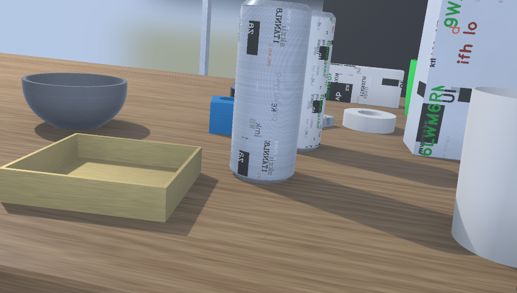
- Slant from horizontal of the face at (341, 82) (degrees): 90
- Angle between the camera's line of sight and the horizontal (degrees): 16
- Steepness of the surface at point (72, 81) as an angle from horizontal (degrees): 86
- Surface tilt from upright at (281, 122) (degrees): 0
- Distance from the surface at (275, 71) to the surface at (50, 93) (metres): 0.225
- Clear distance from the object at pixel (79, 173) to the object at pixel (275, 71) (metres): 0.023
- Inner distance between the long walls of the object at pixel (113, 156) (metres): 0.087
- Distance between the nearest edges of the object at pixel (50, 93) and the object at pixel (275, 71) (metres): 0.148
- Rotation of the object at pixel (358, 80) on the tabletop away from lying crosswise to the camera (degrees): 13
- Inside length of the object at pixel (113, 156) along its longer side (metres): 0.098
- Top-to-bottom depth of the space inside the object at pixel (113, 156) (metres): 0.019
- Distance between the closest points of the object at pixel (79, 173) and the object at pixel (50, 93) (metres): 0.071
